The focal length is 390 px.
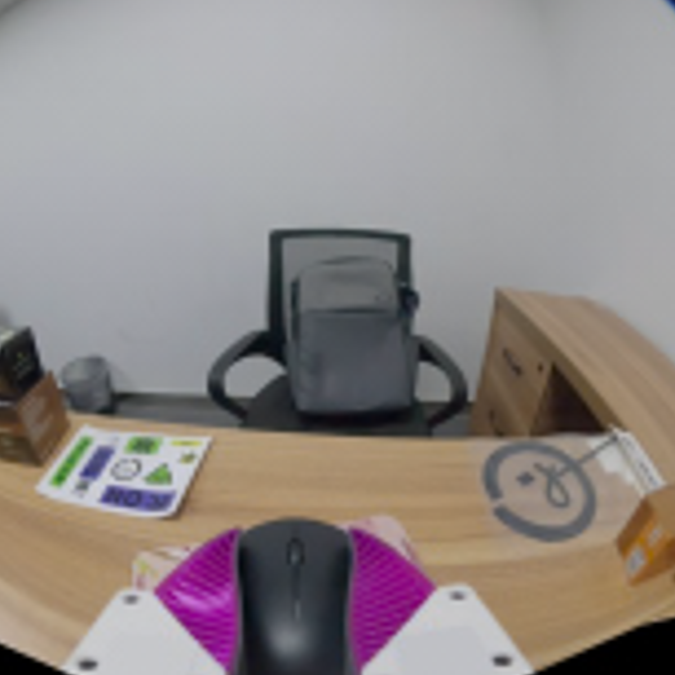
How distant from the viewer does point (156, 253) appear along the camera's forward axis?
1.503m

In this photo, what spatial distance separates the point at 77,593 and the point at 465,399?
87.4 cm

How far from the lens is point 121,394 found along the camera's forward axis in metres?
1.771

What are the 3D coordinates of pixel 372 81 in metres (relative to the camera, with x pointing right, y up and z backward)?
(0.160, 0.995, -1.239)

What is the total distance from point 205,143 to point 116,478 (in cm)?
137.0

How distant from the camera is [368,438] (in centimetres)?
46.8

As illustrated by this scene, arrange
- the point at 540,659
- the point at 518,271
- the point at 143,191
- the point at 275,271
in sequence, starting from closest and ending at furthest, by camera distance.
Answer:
the point at 540,659
the point at 275,271
the point at 143,191
the point at 518,271

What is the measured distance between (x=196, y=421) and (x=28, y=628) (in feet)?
5.226

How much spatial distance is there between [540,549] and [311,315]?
80.2cm

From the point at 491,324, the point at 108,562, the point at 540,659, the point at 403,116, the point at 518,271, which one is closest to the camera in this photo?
the point at 540,659

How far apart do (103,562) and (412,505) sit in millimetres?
318

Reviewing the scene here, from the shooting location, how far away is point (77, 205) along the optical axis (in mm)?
1387

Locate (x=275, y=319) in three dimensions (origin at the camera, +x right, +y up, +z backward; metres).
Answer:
(-0.180, 0.054, -1.128)

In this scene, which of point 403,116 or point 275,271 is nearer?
point 275,271

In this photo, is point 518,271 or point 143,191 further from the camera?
point 518,271

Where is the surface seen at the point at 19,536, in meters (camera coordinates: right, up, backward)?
(-0.339, -0.202, -0.263)

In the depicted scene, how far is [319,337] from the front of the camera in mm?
985

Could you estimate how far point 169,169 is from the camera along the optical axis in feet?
4.476

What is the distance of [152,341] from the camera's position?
1660 mm

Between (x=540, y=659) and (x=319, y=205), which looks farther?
(x=319, y=205)

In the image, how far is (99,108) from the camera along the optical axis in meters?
1.215

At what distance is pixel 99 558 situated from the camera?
0.884 feet

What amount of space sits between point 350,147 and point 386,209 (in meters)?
0.278
